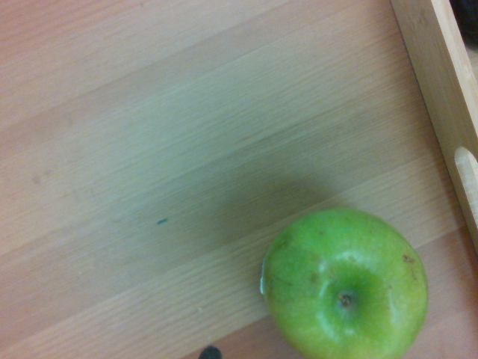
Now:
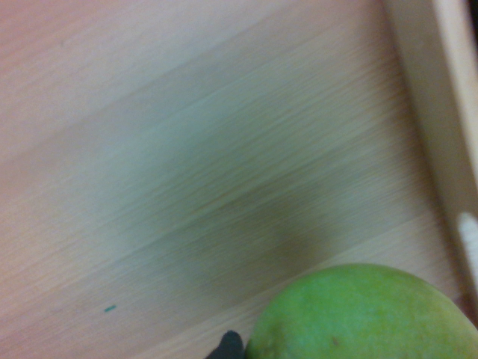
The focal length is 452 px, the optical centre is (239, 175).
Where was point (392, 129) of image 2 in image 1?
[398, 86]
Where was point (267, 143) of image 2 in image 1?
[299, 91]
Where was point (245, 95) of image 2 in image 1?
[284, 52]
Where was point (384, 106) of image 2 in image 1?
[392, 67]
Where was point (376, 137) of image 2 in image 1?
[385, 92]
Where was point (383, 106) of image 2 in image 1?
[391, 67]
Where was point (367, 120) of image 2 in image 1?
[378, 77]
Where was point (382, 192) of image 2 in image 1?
[388, 136]
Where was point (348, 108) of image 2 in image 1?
[364, 66]
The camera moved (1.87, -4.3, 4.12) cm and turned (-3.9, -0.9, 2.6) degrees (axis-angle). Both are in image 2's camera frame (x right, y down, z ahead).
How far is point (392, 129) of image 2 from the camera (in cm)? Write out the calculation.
Match in image 1: (398, 86)
Lens distortion: small
Corrected for the turn = (398, 86) rotated by (3.9, 0.9, -2.6) degrees = (404, 45)
Disparity in y = 45 - 129 = -84 px
Pixels from centre = 45 - 175 = -130 px
Depth = (focal length × move down - pixels from centre × move ahead) / disparity = (452 × (-4.3) - (-130) × 4.12) / (-84) = (-1943.6 - (-535.6)) / (-84) = -1408 / (-84) = 16.8 cm
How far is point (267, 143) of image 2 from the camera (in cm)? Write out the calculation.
Match in image 1: (299, 91)
Lens distortion: small
Corrected for the turn = (299, 91) rotated by (3.9, 0.9, -2.6) degrees = (303, 56)
Disparity in y = 56 - 143 = -87 px
Pixels from centre = 56 - 175 = -119 px
Depth = (focal length × move down - pixels from centre × move ahead) / disparity = (452 × (-4.3) - (-119) × 4.12) / (-87) = (-1943.6 - (-490.28)) / (-87) = -1453.32 / (-87) = 16.7 cm
